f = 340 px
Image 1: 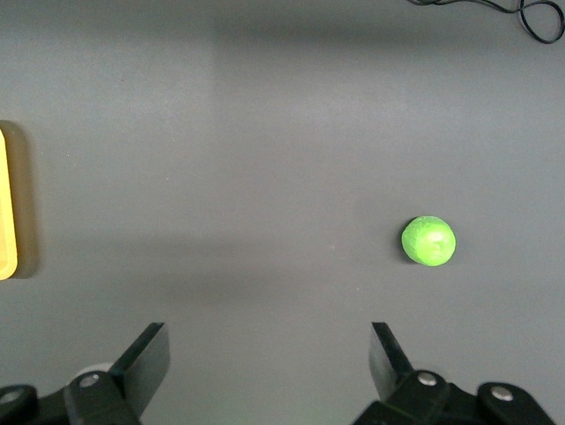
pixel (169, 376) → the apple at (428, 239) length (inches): 20
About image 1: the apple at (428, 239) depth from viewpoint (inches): 20
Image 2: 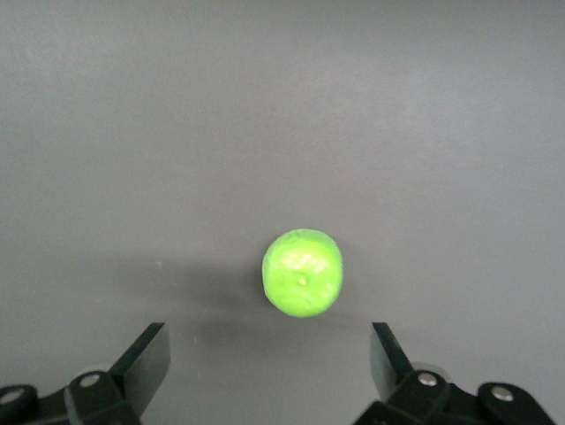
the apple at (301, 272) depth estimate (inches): 10
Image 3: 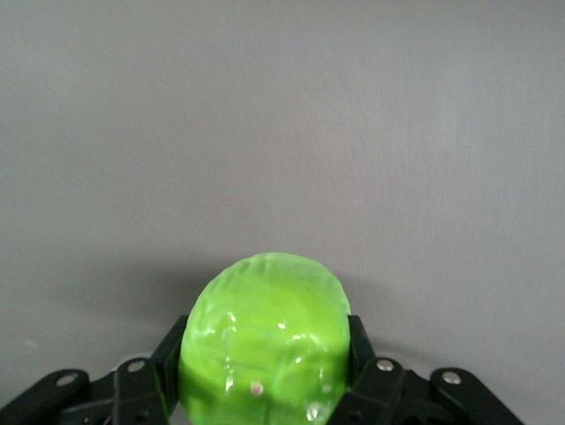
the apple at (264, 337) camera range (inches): 5
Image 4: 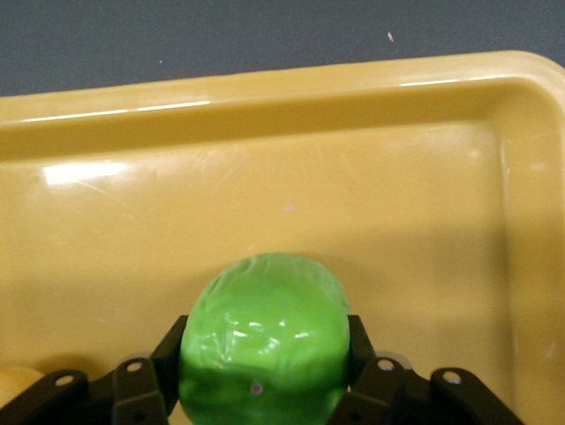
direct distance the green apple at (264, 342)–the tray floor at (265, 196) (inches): 4
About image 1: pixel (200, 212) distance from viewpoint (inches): 22
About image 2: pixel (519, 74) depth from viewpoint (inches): 12
